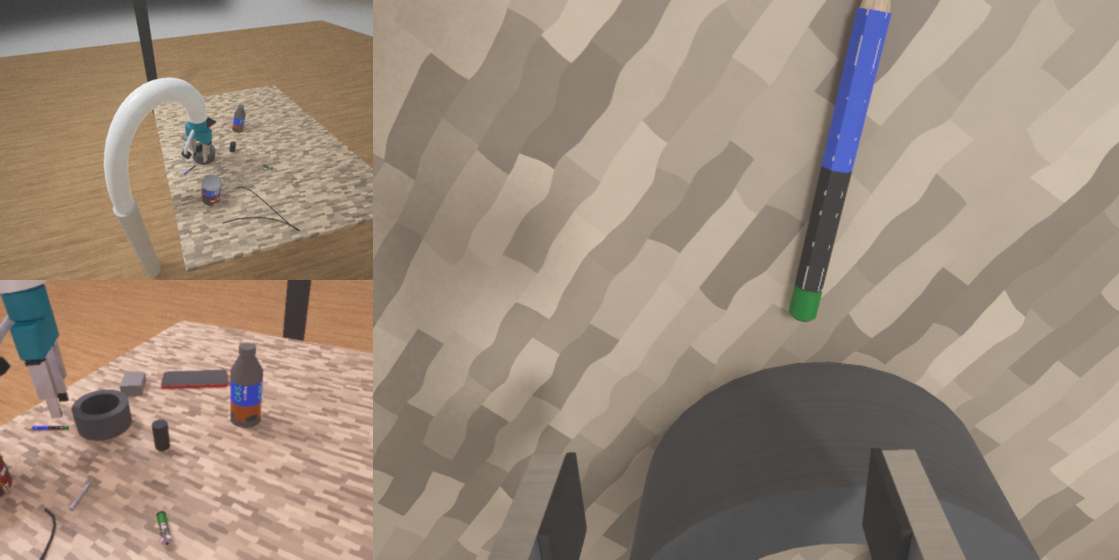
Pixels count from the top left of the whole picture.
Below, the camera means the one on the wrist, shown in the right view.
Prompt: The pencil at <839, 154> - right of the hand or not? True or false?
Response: True

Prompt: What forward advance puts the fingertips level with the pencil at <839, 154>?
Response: 5 cm

